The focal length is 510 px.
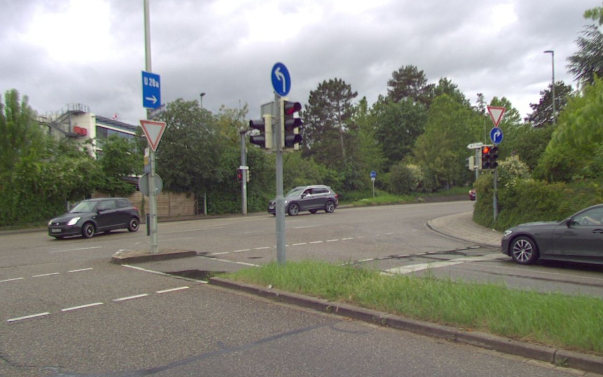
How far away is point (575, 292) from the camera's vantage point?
7981 mm

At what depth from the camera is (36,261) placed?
14.9 metres

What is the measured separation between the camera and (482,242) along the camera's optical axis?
1649 cm

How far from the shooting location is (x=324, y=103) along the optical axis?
57470 millimetres

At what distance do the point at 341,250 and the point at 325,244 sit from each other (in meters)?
2.04

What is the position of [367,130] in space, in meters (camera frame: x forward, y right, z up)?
(78.20, 10.23, 8.58)

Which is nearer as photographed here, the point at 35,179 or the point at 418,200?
the point at 35,179

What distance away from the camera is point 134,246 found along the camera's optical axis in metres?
17.7

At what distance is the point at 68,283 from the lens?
1035 centimetres

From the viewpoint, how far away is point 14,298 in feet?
29.4

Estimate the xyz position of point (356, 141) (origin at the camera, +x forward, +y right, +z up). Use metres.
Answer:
(62.80, 6.80, 5.59)

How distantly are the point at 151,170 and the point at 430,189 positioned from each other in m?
27.9

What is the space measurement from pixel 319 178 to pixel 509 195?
111 ft

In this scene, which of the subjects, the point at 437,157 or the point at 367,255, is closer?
the point at 367,255

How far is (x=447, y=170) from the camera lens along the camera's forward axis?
52109mm

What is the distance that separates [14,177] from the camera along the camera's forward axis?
1195 inches

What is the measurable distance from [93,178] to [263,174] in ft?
40.8

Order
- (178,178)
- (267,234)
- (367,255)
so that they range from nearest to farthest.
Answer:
(367,255)
(267,234)
(178,178)

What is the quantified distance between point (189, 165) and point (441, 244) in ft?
79.5

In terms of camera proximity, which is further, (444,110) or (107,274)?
(444,110)

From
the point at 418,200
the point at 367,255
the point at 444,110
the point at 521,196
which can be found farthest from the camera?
the point at 444,110

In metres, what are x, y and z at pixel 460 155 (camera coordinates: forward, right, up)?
(53.44, 16.87, 3.38)

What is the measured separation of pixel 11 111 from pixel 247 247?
22249mm
